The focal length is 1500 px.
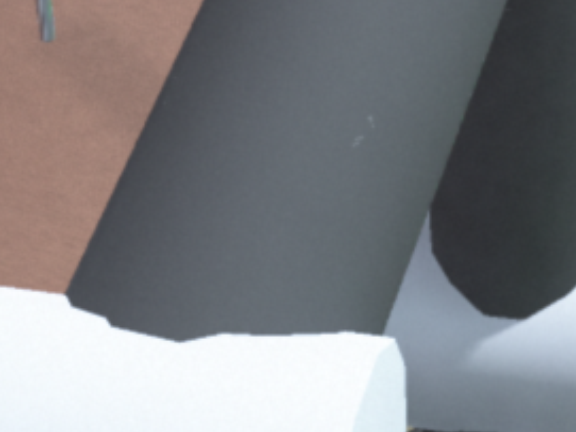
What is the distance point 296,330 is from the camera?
13.39 inches

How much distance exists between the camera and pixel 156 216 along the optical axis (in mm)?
349

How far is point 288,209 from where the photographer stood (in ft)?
1.137

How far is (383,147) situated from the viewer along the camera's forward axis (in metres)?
0.362

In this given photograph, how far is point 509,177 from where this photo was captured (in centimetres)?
58.4

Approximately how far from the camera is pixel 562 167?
1.905ft

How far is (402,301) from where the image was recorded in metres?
0.629
